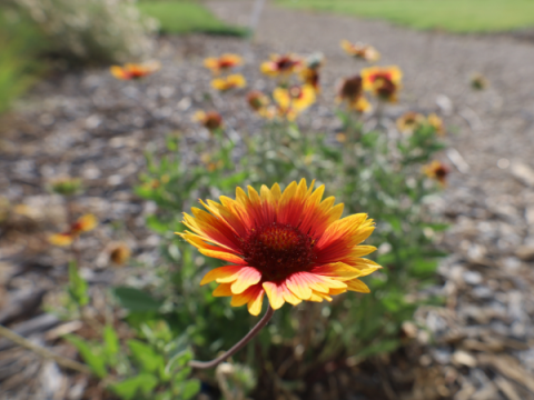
<question>How far from the camera would you say the green leaf near (136, 299) is?</question>
<answer>31cm</answer>
<question>Could you check which is nearer to the camera, the orange and yellow petal near (221, 275) or the dark red flower center near (278, 250)?</question>
<answer>the orange and yellow petal</answer>
<question>hey which is further back, point (130, 300) or point (307, 238)</question>
<answer>point (130, 300)</answer>
<question>Roughly how far is the dark red flower center near (278, 250) from point (416, 267) in the actual scene?</question>
<answer>15cm</answer>
<question>Does point (305, 197) lie farther from the camera than point (416, 267)? Write 1 for yes and 0 for no.</question>
<answer>0</answer>
<question>What's the 3D distance the orange and yellow petal near (221, 275) to the green leaf near (136, 299)?</question>
<answer>15cm</answer>
